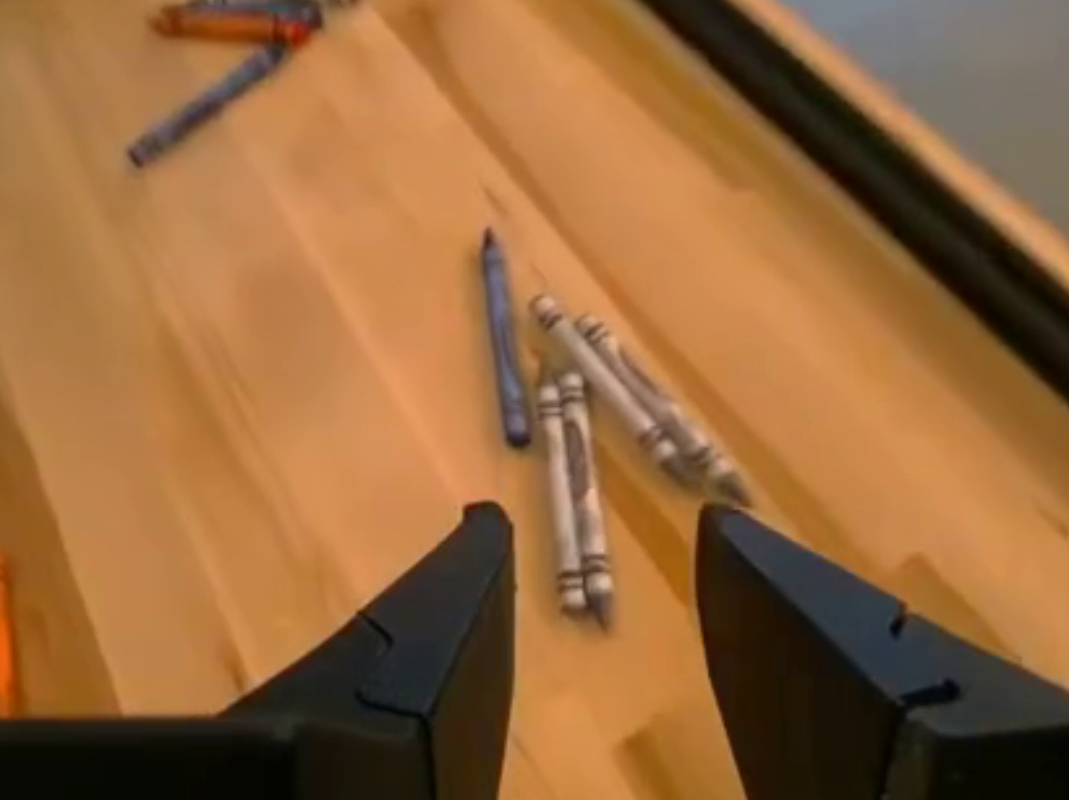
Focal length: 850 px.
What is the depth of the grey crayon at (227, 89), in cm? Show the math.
Actual size ≈ 8.9 cm
Edges: (132, 159), (284, 48)
Size in the image = √((284 − 132)² + (159 − 48)²) = 188 px
Distance from the camera = focal length × actual size ÷ size in the image = 850 × 8.9 ÷ 188 = 40.2 cm
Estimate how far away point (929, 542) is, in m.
0.265
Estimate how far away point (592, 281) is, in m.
0.326
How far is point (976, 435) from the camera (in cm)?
27.7
